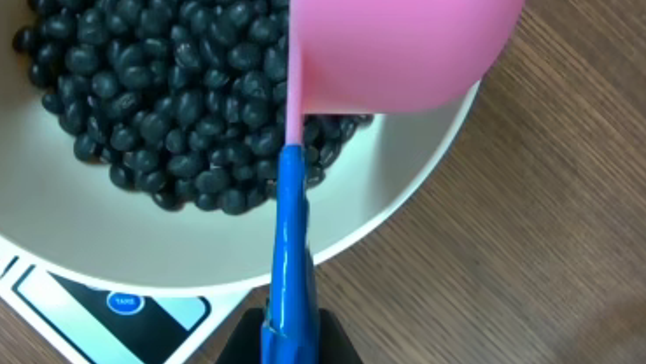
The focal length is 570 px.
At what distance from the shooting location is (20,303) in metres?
0.234

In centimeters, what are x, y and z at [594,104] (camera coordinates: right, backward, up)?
(11.7, -25.0, 3.4)

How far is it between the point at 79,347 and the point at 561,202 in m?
0.213

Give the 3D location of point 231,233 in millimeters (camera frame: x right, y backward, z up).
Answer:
(-29, -182, -16)

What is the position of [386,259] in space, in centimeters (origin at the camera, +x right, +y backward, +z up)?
(2.7, -25.4, -3.3)

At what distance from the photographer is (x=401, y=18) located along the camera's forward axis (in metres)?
0.101

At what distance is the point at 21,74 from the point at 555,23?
21.5 cm

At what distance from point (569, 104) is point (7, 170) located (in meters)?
0.220

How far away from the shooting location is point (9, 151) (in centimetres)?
16.9

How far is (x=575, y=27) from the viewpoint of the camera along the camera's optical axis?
0.808ft

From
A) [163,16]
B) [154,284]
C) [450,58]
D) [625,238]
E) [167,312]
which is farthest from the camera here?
[625,238]

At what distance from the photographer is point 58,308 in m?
0.233

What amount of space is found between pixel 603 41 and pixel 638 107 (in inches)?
1.28

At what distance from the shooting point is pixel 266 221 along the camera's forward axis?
0.605 feet

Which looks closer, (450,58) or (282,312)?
(282,312)

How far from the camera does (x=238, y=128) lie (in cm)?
18.7

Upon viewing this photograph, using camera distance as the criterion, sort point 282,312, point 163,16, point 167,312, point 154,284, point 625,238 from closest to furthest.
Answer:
1. point 282,312
2. point 154,284
3. point 163,16
4. point 167,312
5. point 625,238

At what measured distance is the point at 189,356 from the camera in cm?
23.7

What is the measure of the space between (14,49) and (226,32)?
75 millimetres

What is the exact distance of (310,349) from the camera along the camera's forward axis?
0.074 metres

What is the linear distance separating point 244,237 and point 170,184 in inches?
1.40

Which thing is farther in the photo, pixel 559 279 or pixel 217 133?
pixel 559 279

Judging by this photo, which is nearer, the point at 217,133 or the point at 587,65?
the point at 217,133
